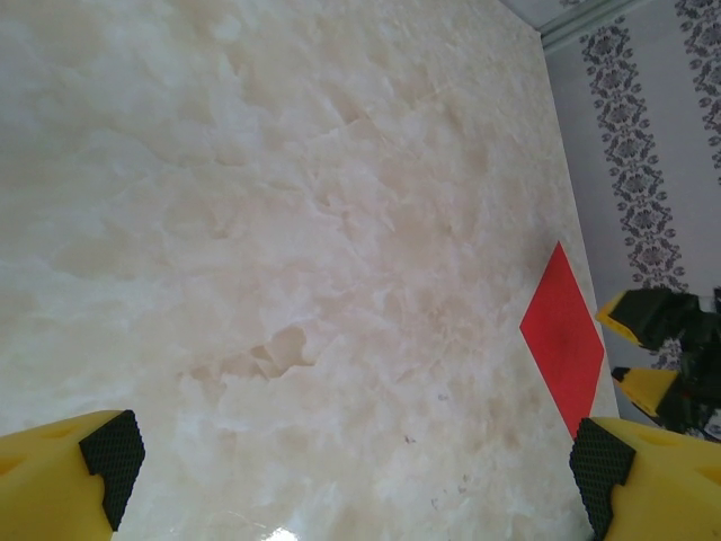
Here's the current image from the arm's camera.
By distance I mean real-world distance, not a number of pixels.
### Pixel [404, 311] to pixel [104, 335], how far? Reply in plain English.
The distance from pixel [404, 311] to pixel [104, 335] is 8.5 inches.

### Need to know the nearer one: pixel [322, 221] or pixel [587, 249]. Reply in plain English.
Out of pixel [322, 221] and pixel [587, 249], closest to the camera is pixel [322, 221].

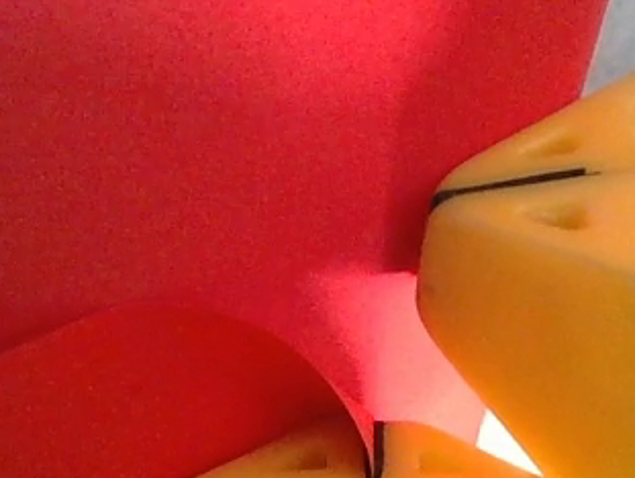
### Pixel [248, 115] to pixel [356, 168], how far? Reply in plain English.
The distance from pixel [248, 115] to pixel [356, 168] is 0.6 inches.

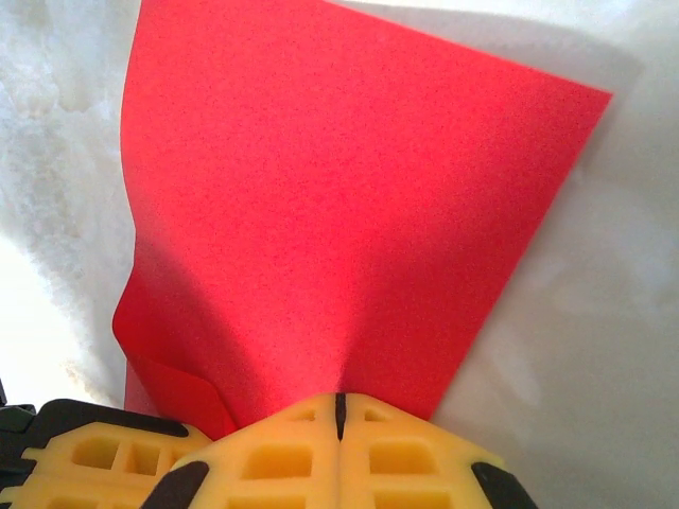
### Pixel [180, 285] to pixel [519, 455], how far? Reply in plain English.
The distance from pixel [180, 285] to pixel [519, 455] is 3.7 inches.

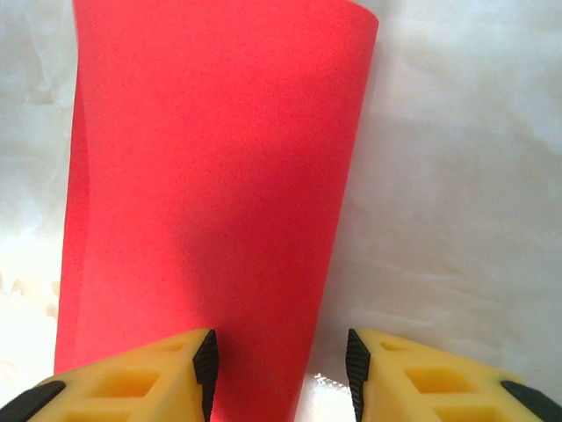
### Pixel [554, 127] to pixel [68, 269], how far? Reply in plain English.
The distance from pixel [554, 127] to pixel [68, 269] is 6.0 inches.

